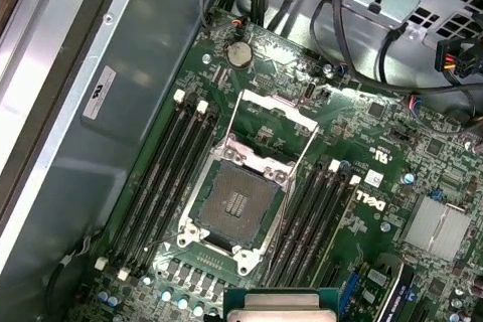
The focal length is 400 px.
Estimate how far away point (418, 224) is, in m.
0.326
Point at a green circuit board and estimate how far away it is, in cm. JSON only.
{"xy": [130, 315], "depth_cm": 33.0}
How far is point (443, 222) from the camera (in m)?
0.325
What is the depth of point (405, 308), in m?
0.329
